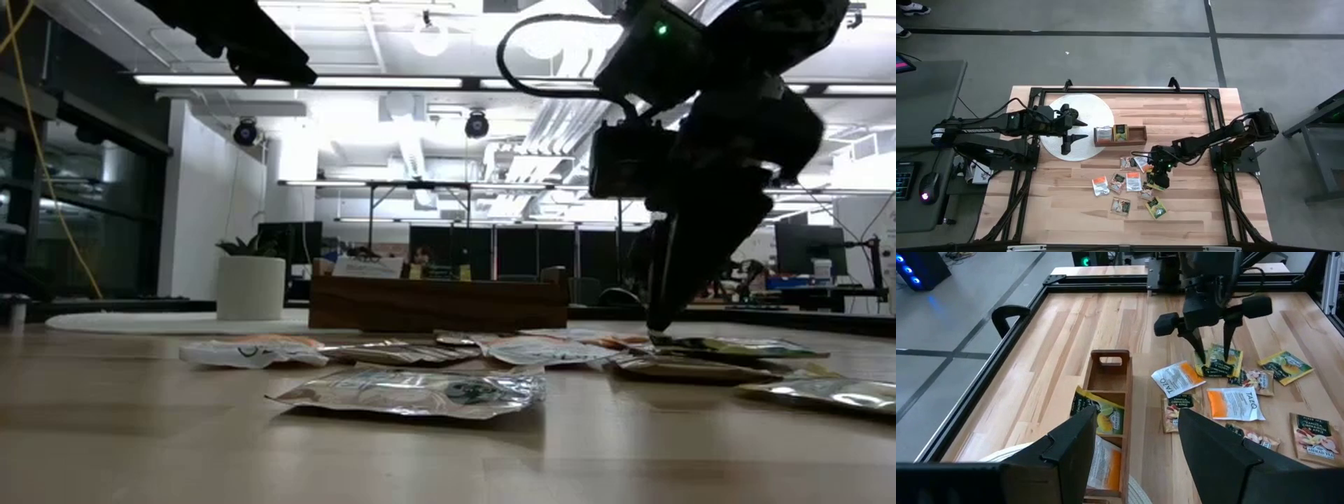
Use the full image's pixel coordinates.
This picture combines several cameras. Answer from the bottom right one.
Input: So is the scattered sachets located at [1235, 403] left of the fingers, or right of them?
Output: right
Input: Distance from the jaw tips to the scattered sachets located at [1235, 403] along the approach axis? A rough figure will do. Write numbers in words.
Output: twenty-five centimetres
